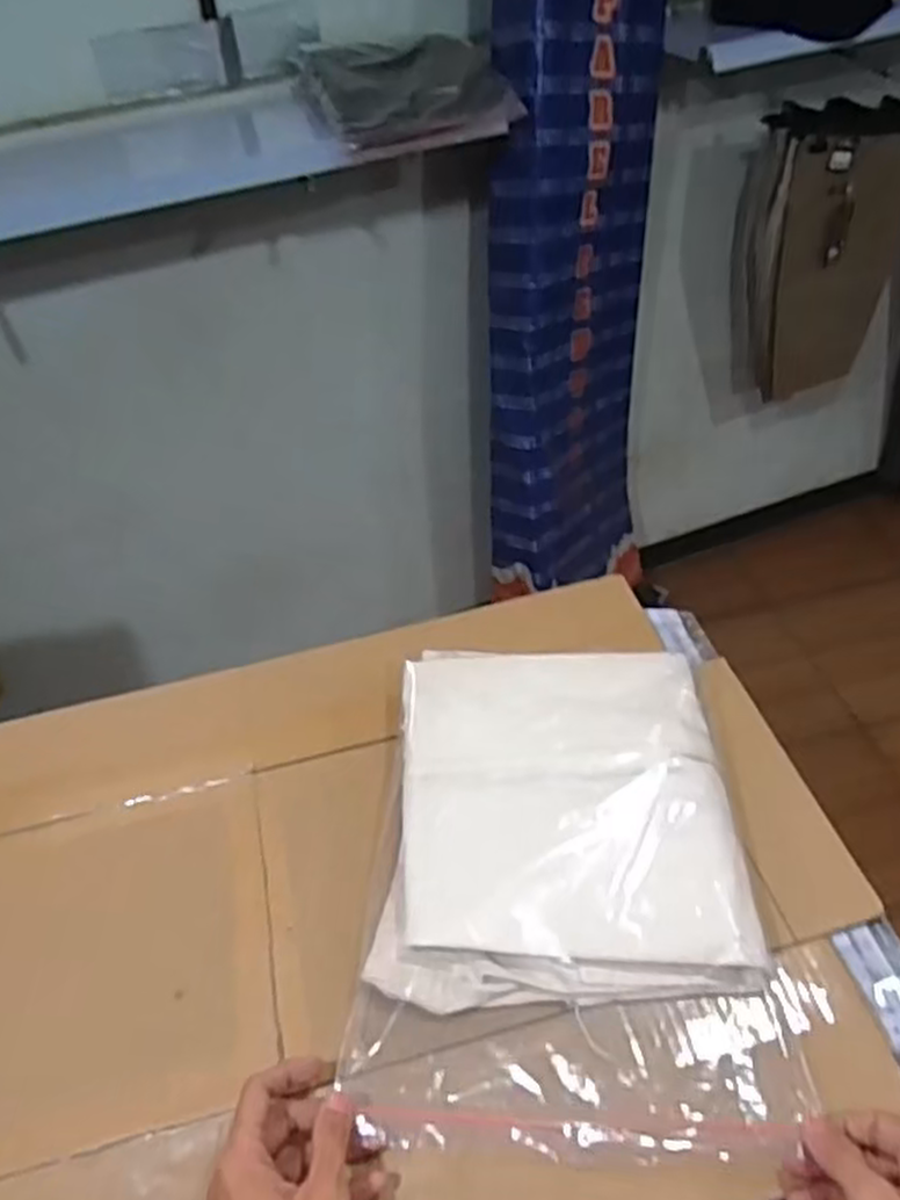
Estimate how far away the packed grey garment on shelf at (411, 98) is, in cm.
131.8
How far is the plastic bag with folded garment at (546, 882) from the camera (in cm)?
60.5
